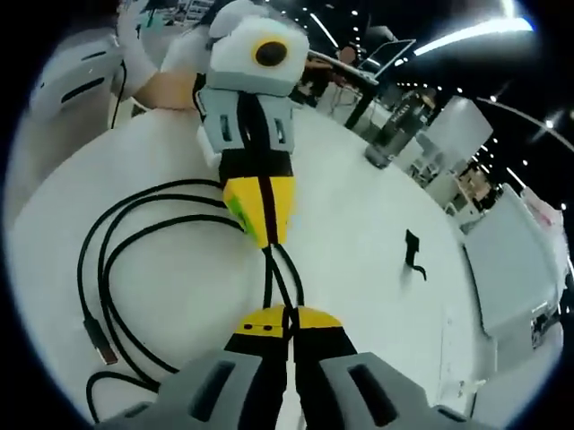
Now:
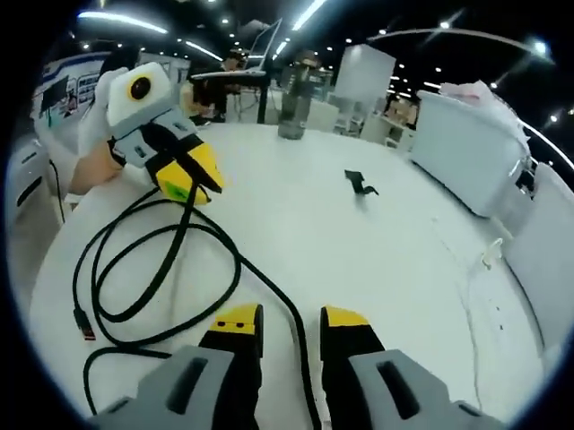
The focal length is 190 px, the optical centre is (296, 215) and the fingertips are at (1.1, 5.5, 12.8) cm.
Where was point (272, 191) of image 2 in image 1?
[335, 220]
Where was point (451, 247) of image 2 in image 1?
[445, 356]
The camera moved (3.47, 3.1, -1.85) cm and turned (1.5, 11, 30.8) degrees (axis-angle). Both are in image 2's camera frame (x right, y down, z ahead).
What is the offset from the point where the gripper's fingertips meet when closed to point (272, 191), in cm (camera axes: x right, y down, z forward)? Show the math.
Same point in image 1: (335, 220)
Lens distortion: small
With the camera's turn undone = (335, 220) rotated by (-1.5, -11, -30.8) degrees = (298, 214)
Shift in x = 298 − 272 = 26 px
Pixels from centre = 298 − 296 = 2 px
Depth = (focal length × move right − pixels from centre × move ahead) / shift = (190 × 3.47 − 2 × (-1.85)) / 26 = (659.3 − (-3.7)) / 26 = 663 / 26 = 25.5 cm
Right of the camera = (x − centre x) × depth / focal length = (272 − 296) × 25.5 / 190 = -3.2 cm
Down from the camera = (y − centre y) × depth / focal length = (191 − 215) × 25.5 / 190 = -3.2 cm
From the fingertips = (right, down, depth) − fingertips = (-3.2, -3.2, 25.5) − (1.1, 5.5, 12.8) = (-4.3, -8.7, 12.7) cm
Between the fingers? no
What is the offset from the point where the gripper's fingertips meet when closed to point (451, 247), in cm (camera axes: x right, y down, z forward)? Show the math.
Same point in image 1: (445, 356)
Lens distortion: too large to triangulate
Depth ≈ 22.4 cm
Right of the camera ≈ 24.6 cm
Down from the camera ≈ 5.1 cm
From the fingertips = (right, down, depth) − fingertips = (24.6, 5.1, 22.4) − (1.1, 5.5, 12.8) = (23.5, -0.4, 9.6) cm
Between the fingers? no
